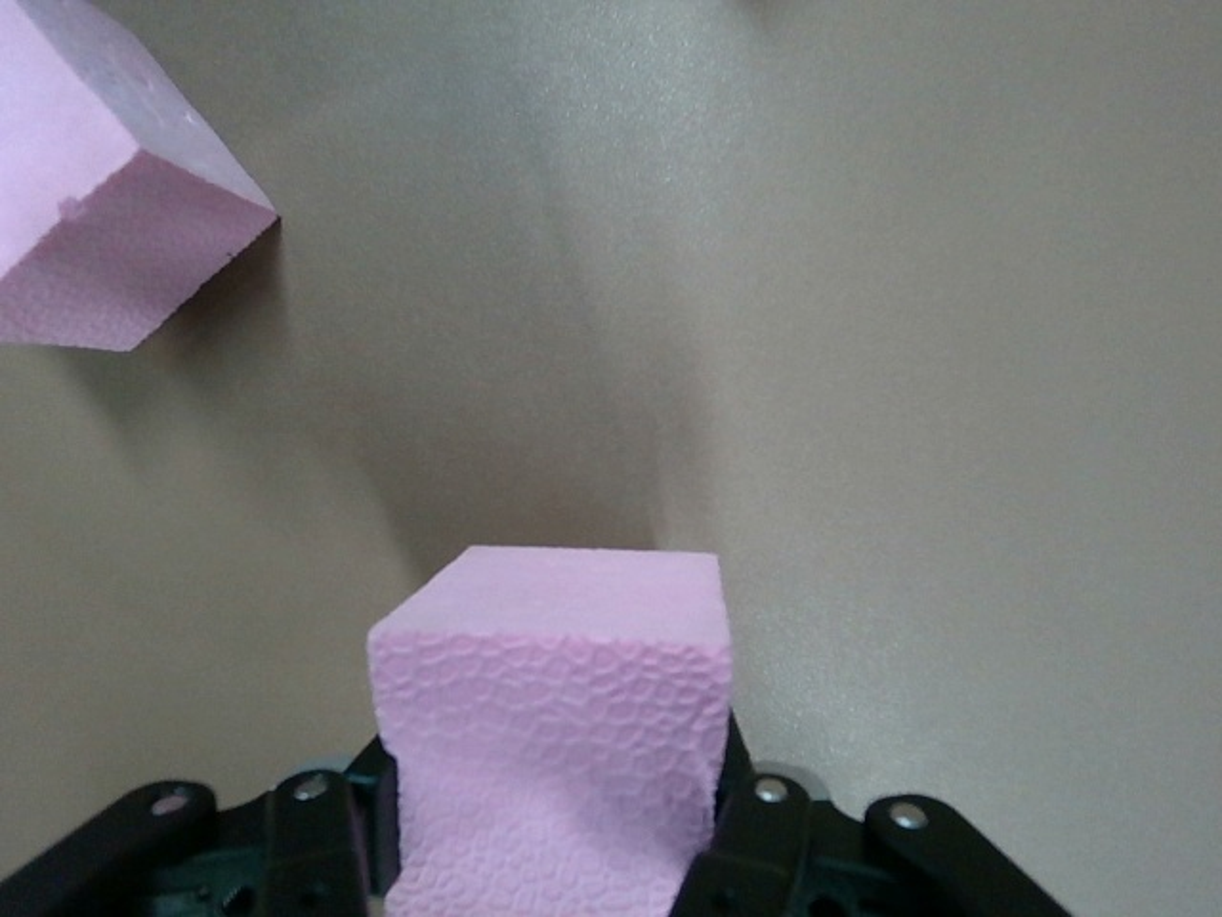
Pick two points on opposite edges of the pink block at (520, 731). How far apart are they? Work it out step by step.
Actual size ~ 5.6 cm
Edge pixels: (380, 731), (724, 731)
Size in the image = 724 - 380 = 344 px
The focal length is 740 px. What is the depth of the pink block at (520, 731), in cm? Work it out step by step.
Depth = focal length * actual size / size in the image = 740 * 5.6 / 344 = 12.0 cm
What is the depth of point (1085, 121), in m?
0.20
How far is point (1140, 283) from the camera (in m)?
0.20
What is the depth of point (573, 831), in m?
0.12
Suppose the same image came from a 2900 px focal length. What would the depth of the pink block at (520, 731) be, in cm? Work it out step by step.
Depth = focal length * actual size / size in the image = 2900 * 5.6 / 344 = 47.2 cm
